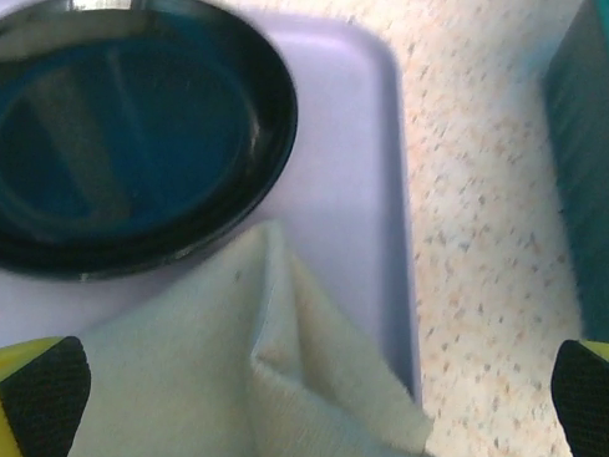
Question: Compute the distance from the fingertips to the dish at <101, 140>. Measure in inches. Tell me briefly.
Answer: About 5.8 in straight-line.

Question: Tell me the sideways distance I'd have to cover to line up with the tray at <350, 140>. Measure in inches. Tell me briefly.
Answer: 0.5 in right.

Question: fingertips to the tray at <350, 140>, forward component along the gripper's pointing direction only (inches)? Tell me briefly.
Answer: About 5.4 in, forward only.

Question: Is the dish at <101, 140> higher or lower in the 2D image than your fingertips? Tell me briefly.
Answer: The dish at <101, 140> is higher in the 2D image.

